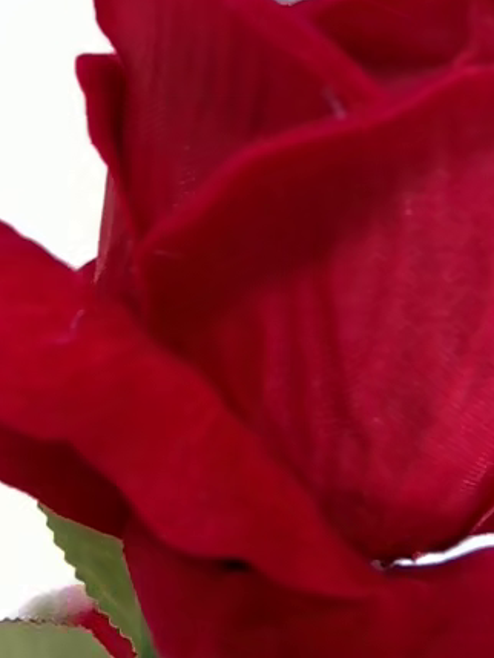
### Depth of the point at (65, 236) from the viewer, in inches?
13.6 inches

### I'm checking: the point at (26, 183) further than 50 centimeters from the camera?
no

